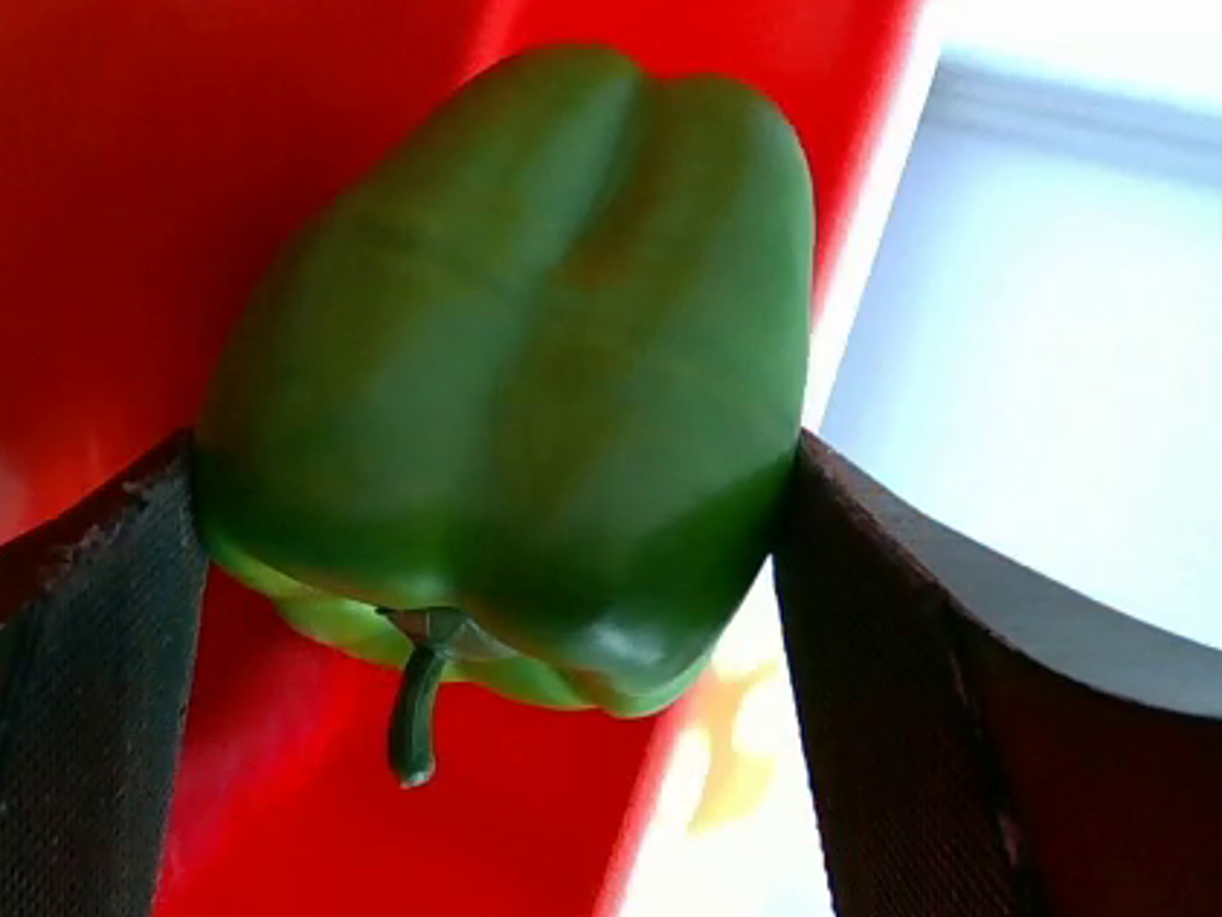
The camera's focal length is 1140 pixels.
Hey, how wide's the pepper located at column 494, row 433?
8.4 cm

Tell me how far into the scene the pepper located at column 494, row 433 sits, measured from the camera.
11.5 cm

